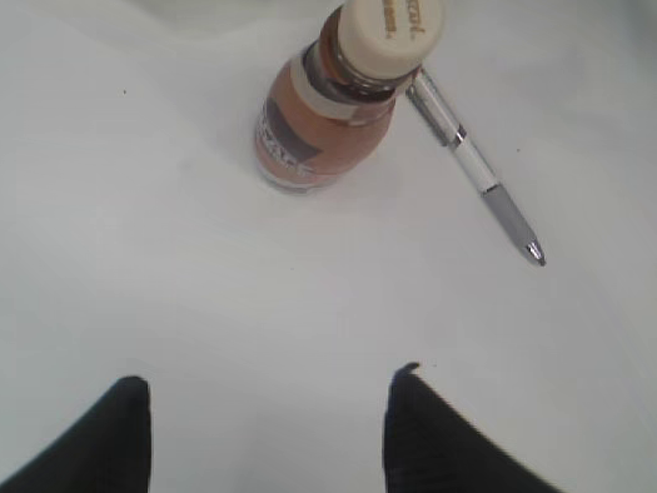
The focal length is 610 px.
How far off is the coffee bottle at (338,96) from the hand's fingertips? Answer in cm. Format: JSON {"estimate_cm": 14.7}
